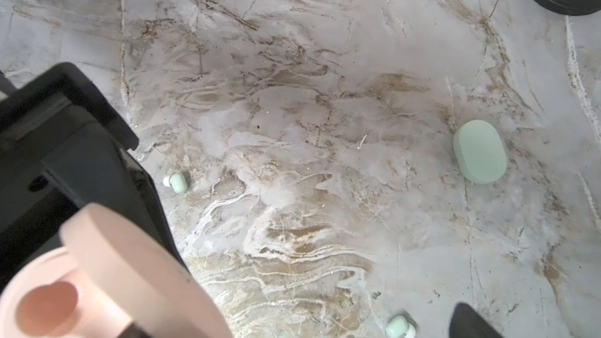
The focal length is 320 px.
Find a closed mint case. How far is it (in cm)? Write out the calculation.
Pixel: (479, 151)
Edges: (456, 160), (503, 144)
Size in pixels = √((503 − 456)² + (160 − 144)²) = 50 px
Actual size ≈ 4.8 cm
Depth = focal length × actual size / size in pixels = 320 × 4.8 / 50 = 30.7 cm
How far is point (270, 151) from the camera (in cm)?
35.8
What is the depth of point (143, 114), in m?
0.38
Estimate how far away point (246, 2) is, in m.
0.40
